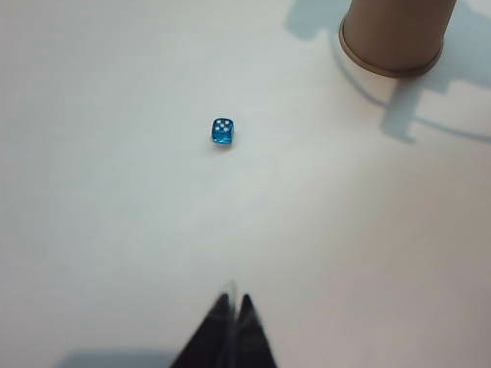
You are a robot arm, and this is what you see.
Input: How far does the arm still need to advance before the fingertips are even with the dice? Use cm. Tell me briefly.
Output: About 16.5 centimeters, forward only.
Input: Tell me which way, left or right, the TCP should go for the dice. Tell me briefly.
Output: Pretty sure it's left.
